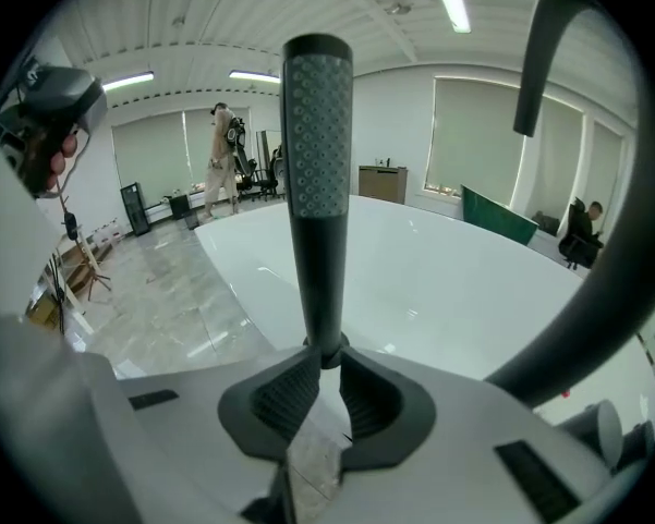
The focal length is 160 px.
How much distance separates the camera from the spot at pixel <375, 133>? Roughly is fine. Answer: 2.9 meters.
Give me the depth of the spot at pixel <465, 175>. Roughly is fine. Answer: 2.2 meters.
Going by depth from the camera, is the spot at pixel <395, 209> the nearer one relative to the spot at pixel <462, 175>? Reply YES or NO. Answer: YES.
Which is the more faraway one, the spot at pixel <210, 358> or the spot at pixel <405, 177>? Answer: The spot at pixel <405, 177>.
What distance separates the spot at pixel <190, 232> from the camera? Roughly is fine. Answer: 2.2 meters.
